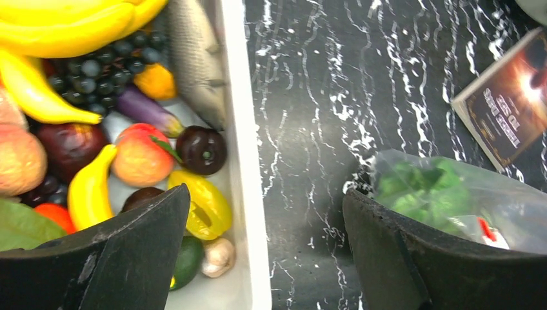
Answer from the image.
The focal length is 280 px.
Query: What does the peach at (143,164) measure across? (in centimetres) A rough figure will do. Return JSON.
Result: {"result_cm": 6}
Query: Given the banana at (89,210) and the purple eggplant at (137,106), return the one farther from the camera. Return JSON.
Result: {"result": "purple eggplant"}
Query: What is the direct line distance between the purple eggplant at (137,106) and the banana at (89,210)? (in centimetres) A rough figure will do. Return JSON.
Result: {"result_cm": 13}
